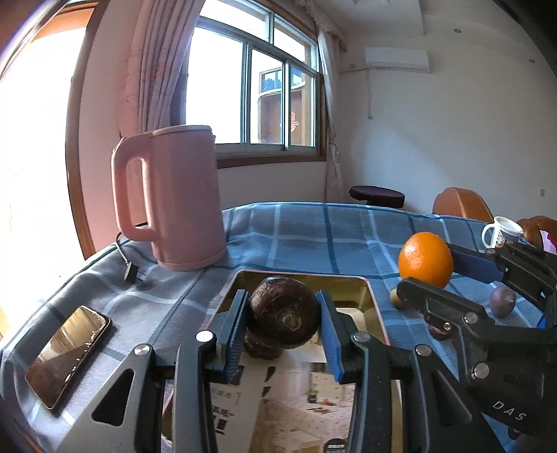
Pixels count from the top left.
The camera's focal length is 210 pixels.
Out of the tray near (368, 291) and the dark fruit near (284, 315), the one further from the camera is the tray.
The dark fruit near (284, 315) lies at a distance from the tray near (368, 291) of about 0.5 ft.
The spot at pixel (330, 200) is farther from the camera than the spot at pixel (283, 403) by 7.8 ft.
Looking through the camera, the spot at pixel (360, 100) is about 6.9 ft away.
